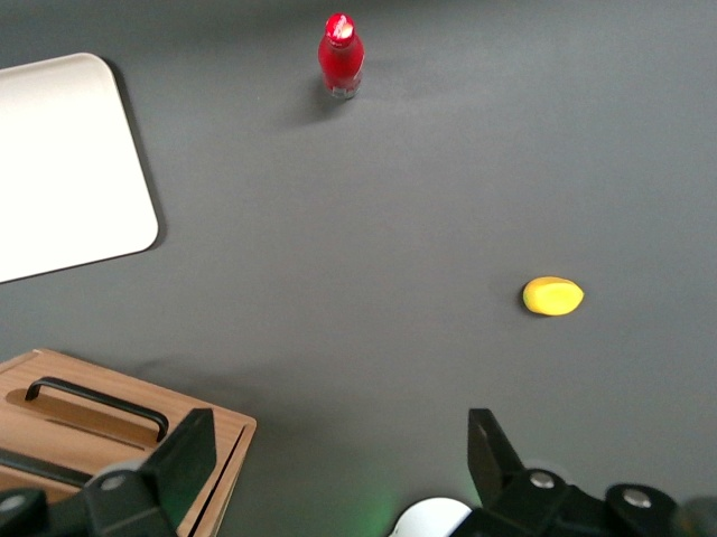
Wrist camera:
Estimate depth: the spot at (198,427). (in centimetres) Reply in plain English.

Judging by eye, the spot at (198,427) is 13.0 cm from the camera.

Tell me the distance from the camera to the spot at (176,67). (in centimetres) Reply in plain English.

The estimated depth of the spot at (176,67) from the camera is 58.5 cm.

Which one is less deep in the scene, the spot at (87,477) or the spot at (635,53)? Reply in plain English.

Depth-wise, of the spot at (87,477) and the spot at (635,53), the nearer is the spot at (87,477).

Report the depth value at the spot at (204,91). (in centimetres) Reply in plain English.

Judging by eye, the spot at (204,91) is 59.2 cm from the camera.

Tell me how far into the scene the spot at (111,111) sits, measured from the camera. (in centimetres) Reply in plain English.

In camera coordinates, the spot at (111,111) has a depth of 58.9 cm.

